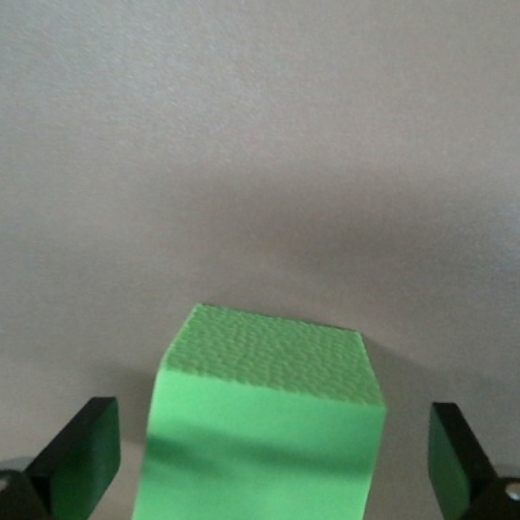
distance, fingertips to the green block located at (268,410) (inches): 1.3
